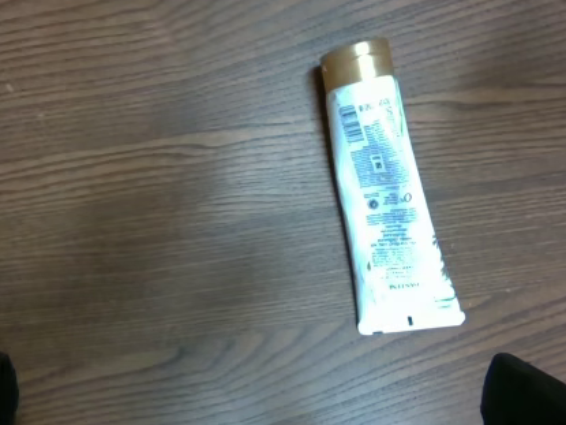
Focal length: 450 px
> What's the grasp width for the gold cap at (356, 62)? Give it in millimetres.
25 millimetres
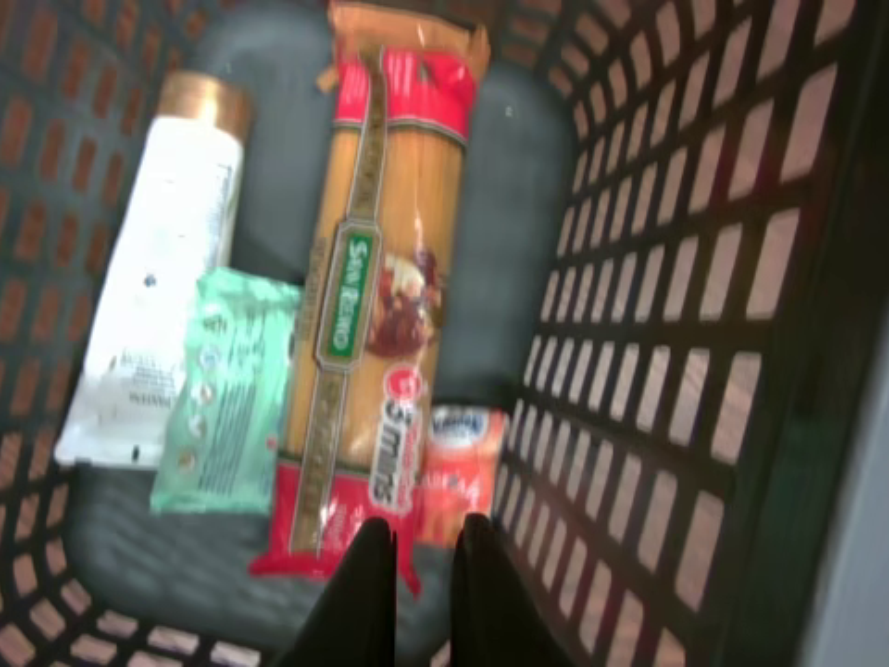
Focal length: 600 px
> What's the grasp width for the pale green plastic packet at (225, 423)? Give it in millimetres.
52 millimetres
